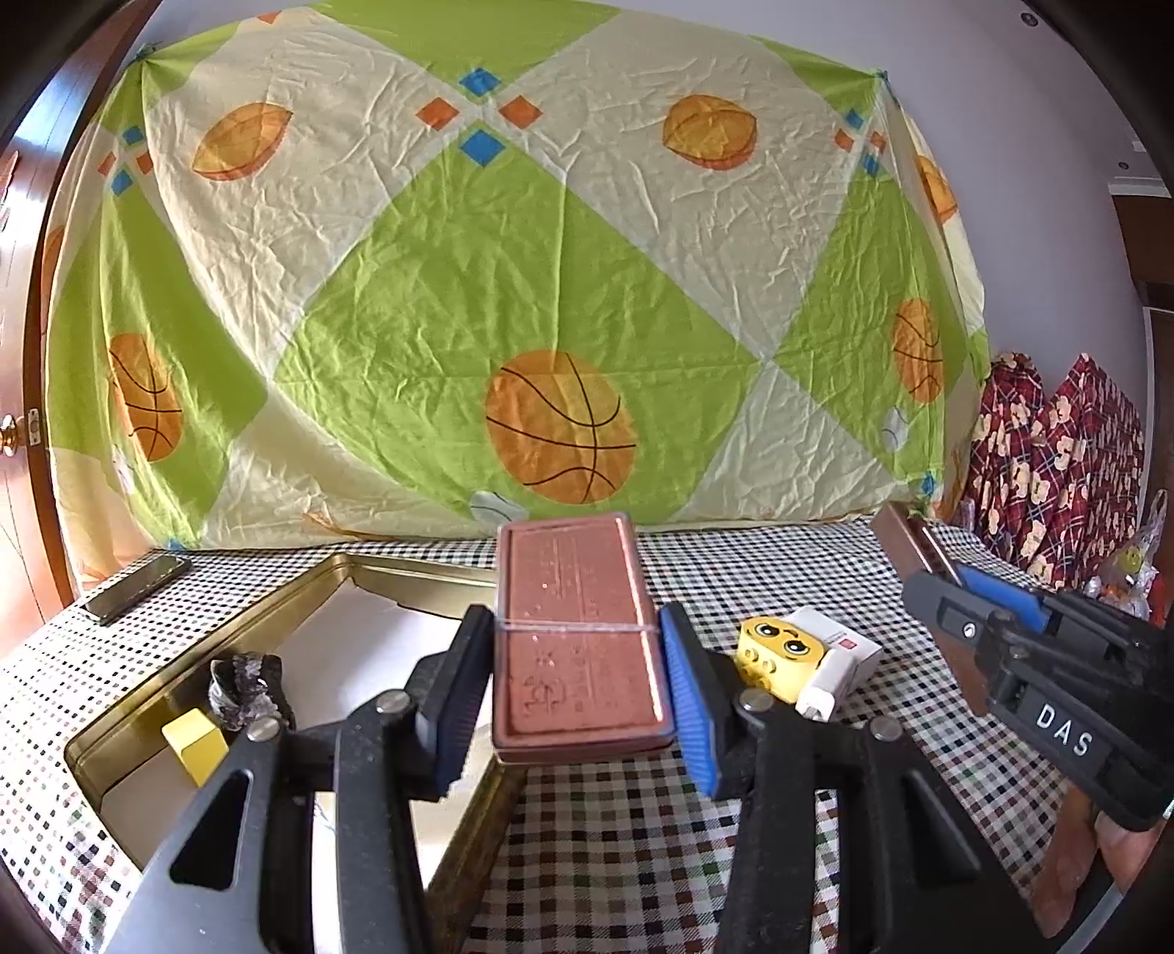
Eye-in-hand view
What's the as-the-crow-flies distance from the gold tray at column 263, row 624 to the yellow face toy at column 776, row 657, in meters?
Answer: 0.337
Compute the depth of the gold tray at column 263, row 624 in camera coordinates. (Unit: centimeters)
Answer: 24.6
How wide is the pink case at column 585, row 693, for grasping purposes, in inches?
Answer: 1.6
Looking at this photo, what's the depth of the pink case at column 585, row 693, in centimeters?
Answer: 9.9
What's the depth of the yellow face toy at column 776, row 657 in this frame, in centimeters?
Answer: 24.2
